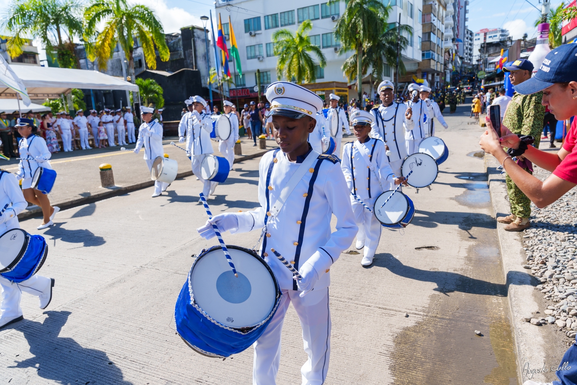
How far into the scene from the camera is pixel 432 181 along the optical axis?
20.0 feet

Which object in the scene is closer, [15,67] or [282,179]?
[282,179]

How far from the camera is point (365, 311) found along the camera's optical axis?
4.03 m

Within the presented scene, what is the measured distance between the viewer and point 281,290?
96.5 inches

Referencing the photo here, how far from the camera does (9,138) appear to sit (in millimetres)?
17734

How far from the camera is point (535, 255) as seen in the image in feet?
14.8

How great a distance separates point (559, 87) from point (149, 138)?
864 centimetres

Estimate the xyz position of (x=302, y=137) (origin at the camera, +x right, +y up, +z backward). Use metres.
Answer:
(0.08, 0.34, -2.38)

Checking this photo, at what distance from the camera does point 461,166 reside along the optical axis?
1162 centimetres

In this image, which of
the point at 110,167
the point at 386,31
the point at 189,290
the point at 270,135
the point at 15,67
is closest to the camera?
the point at 189,290

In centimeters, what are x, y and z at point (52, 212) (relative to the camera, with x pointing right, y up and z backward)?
(-468, -40, -776)

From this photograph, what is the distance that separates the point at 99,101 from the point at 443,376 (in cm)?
4383

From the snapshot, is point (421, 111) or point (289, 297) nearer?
point (289, 297)

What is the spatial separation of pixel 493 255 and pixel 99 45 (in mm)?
25870

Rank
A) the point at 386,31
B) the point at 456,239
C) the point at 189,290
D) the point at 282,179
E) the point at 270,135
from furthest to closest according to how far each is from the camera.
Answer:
1. the point at 386,31
2. the point at 270,135
3. the point at 456,239
4. the point at 282,179
5. the point at 189,290

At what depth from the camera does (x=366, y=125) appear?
4.95 m

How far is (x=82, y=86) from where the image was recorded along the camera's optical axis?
63.6 ft

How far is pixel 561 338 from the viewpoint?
9.84 ft

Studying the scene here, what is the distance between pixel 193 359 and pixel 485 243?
14.7ft

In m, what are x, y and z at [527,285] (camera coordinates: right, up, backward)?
(2.38, -0.93, -3.88)

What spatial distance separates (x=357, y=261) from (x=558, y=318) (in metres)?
2.47

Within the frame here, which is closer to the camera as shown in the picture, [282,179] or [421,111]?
[282,179]

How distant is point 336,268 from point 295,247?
280cm
